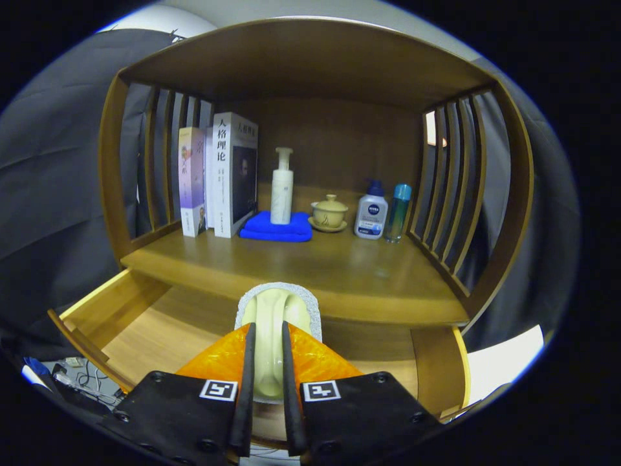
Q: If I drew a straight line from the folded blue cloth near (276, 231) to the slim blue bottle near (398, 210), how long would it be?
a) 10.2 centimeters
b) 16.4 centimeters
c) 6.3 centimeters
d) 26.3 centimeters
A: d
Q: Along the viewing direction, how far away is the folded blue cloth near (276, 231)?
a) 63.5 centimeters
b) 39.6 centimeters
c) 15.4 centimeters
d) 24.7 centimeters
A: b
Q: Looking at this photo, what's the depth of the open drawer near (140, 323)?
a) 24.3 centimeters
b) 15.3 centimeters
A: a
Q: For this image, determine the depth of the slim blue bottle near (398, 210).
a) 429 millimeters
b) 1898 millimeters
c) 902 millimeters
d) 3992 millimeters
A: a
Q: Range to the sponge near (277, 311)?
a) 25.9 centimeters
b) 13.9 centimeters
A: b
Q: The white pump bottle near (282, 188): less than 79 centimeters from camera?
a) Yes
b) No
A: a
